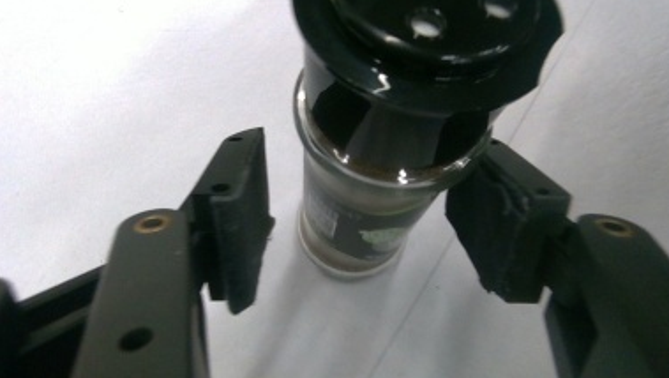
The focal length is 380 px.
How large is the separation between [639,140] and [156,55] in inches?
9.17

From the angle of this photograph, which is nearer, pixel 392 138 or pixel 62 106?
pixel 392 138

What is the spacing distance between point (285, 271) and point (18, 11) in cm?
18.3

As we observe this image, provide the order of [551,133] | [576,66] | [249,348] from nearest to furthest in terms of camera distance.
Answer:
[249,348], [551,133], [576,66]

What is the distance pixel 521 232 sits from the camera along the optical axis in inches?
2.84

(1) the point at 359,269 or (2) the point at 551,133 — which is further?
(2) the point at 551,133

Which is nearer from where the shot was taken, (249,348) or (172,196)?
(249,348)

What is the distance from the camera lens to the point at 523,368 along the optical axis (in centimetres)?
13.2

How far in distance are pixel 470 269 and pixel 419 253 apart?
0.067ft

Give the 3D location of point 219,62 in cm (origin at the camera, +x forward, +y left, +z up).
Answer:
(18.2, 5.4, 6.0)

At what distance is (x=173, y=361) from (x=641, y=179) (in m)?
0.204

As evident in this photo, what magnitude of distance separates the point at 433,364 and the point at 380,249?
0.166 ft

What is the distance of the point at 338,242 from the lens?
111mm

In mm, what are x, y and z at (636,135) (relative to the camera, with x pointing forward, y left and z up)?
(182, -145, 26)

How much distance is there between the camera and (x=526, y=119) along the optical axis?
181mm

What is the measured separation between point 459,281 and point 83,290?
121 millimetres

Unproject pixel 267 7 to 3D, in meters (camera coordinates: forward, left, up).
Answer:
(0.201, 0.035, 0.094)

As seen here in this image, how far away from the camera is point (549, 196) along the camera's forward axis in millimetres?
70

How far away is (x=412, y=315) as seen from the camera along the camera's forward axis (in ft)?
0.449

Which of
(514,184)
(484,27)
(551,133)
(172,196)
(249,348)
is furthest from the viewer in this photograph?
(551,133)

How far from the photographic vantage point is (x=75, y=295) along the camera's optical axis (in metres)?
0.064

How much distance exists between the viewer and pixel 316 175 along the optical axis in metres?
0.087

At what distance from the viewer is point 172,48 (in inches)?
7.24
